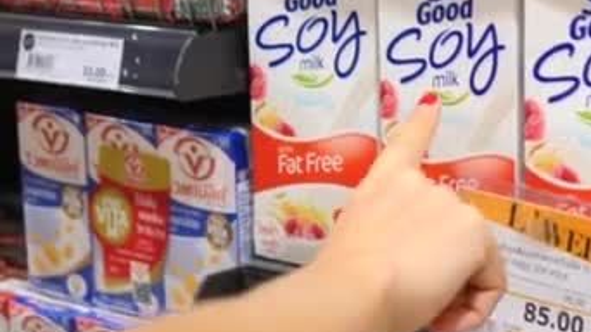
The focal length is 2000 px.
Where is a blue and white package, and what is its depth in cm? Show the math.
Position in the image: (56, 199)
Edge pixels: (45, 106), (64, 298)
Size in pixels = √((64 − 45)² + (298 − 106)²) = 193 px
Physical size ≈ 11.4 cm
Distance = focal length × physical size ÷ size in pixels = 2000 × 11.4 ÷ 193 = 118.1 cm
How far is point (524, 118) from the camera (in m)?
0.98
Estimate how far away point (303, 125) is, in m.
1.05
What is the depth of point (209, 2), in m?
1.09
